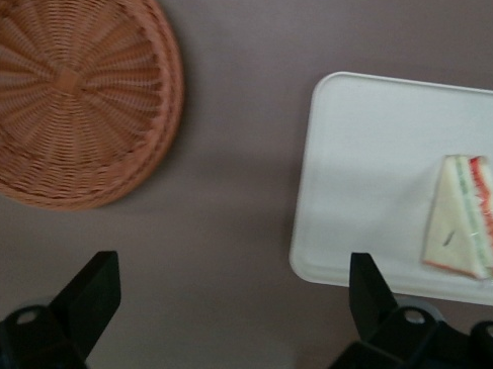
<question>Measure the sideways offset of the basket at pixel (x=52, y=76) from the jaws. I need it in cm. Round it. Spell it out.</question>
<answer>Left by twenty-four centimetres</answer>
<question>Looking at this wrist-camera photo, should the end effector go up or down to be pointed right at the basket?</question>
<answer>Up</answer>
<question>What distance along the pointing axis separates the jaws from the basket in cm? Round it. Spell it out.</question>
<answer>Thirty-two centimetres</answer>
